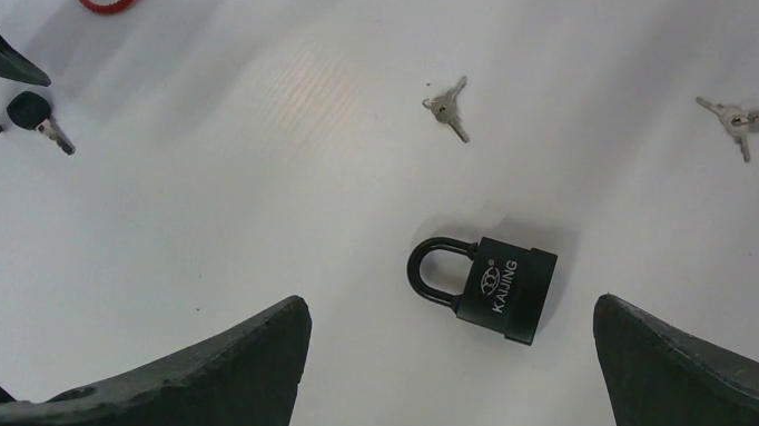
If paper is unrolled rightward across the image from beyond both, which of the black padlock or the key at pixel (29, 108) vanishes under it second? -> the black padlock
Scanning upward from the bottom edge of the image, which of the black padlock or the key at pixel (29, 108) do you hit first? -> the black padlock
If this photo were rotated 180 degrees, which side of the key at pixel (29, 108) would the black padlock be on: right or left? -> left
